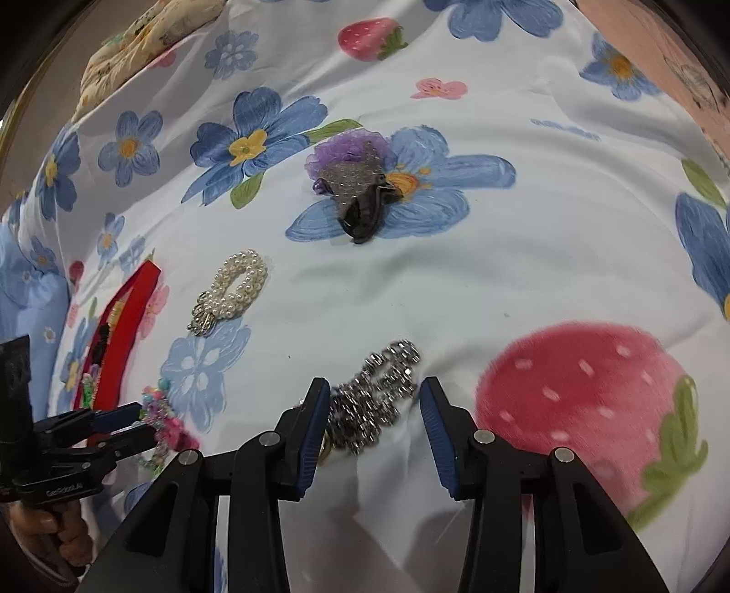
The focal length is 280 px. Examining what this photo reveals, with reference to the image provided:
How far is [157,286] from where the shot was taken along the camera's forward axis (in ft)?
0.951

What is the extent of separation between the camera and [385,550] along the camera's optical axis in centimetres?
8.1

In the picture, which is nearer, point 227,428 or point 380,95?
point 227,428

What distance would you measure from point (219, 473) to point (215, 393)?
0.109 metres

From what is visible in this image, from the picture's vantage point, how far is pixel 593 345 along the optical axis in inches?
3.76

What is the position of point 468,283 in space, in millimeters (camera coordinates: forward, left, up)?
(136, -50, 15)

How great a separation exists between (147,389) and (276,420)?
0.165 metres

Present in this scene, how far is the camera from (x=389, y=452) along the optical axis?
10.5 cm

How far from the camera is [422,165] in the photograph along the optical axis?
0.701 ft

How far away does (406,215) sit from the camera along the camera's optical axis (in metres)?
0.174

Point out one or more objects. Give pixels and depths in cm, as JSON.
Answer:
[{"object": "rhinestone clip", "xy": [374, 397], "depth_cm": 12.3}]

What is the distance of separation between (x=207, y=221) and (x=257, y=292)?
192 millimetres

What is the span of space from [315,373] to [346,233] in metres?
0.096

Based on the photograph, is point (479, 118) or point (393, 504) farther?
point (479, 118)

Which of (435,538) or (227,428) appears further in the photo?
(227,428)

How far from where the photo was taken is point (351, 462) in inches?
4.28

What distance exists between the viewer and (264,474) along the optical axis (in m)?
0.062

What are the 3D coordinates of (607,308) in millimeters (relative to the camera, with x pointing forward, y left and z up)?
(101, -115, 2)
